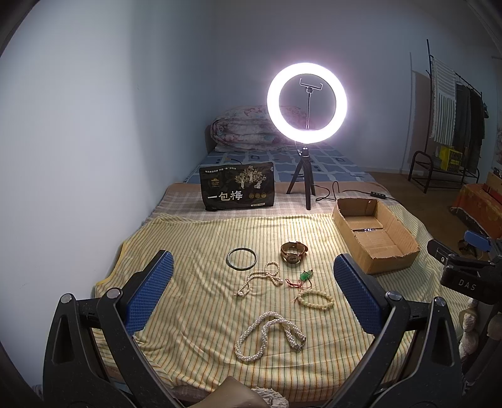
| object width the dark snack bag (centimeters) | 14 |
| wristwatch pixel | (293, 251) |
| striped cloth position in the image | (194, 238) |
